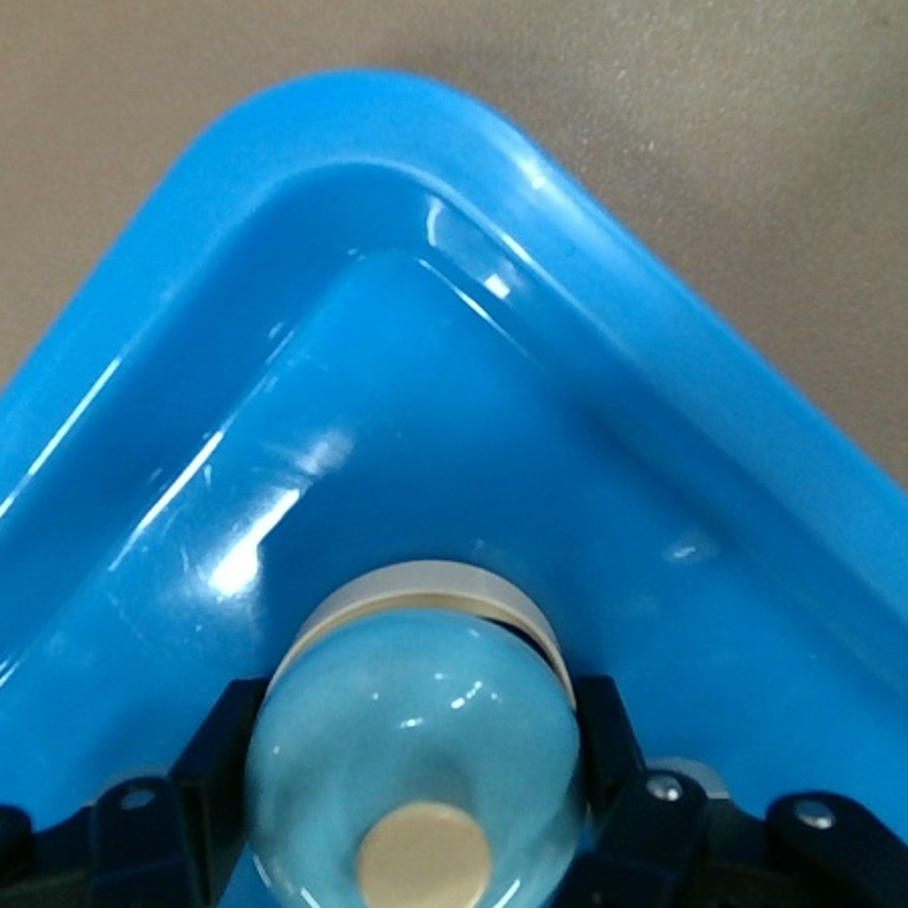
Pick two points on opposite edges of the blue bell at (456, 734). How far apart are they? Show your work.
True span ≈ 5.3 cm
Endpoints: (251, 734), (579, 734)
Apparent span = 579 − 251 = 328 px
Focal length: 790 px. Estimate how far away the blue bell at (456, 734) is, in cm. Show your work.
Distance from the camera = focal length × true span ÷ apparent span = 790 × 5.3 ÷ 328 = 12.8 cm
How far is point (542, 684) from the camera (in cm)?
12.9
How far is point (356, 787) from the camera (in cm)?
11.6
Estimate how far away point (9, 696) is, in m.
0.159
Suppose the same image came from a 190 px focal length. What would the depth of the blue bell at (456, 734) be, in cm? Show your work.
Distance from the camera = focal length × true span ÷ apparent span = 190 × 5.3 ÷ 328 = 3.1 cm
